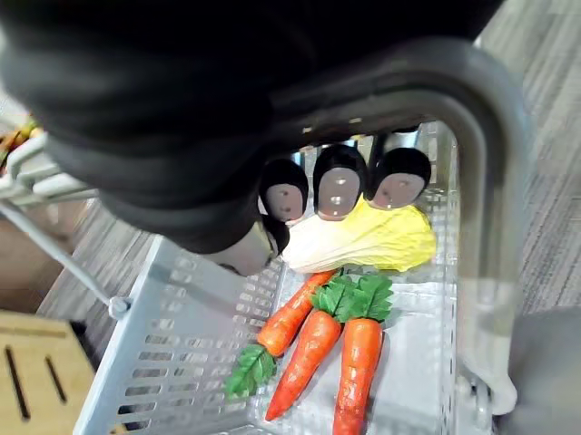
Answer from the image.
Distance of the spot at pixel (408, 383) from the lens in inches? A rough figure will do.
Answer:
I'd estimate 11 inches.
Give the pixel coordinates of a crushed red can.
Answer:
This image doesn't seem to have a crushed red can in it.
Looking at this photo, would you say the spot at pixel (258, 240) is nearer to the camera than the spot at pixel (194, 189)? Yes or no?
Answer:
No
